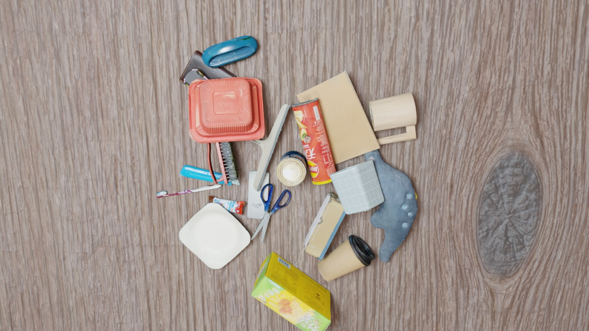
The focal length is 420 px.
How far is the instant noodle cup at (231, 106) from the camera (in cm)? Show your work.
Edge pixels: (188, 110), (263, 110)
Real span parallel to the image plane ≈ 18.3 cm
Span in the image = 263 − 188 = 75 px
Distance = focal length × real span ÷ span in the image = 420 × 18.3 ÷ 75 = 102.5 cm
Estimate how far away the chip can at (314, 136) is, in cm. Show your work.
Edge pixels: (305, 101), (326, 183)
Real span parallel to the image plane ≈ 21.8 cm
Span in the image = √((326 − 305)² + (183 − 101)²) = 85 px
Distance = focal length × real span ÷ span in the image = 420 × 21.8 ÷ 85 = 107.7 cm
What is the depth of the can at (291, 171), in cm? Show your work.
Edge pixels: (291, 150), (291, 186)
Real span parallel to the image plane ≈ 9.2 cm
Span in the image = 186 − 150 = 36 px
Distance = focal length × real span ÷ span in the image = 420 × 9.2 ÷ 36 = 107.3 cm
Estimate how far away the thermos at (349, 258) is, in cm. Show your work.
Edge pixels: (325, 280), (367, 244)
Real span parallel to the image plane ≈ 15.0 cm
Span in the image = √((367 − 325)² + (280 − 244)²) = 55 px
Distance = focal length × real span ÷ span in the image = 420 × 15.0 ÷ 55 = 114.5 cm
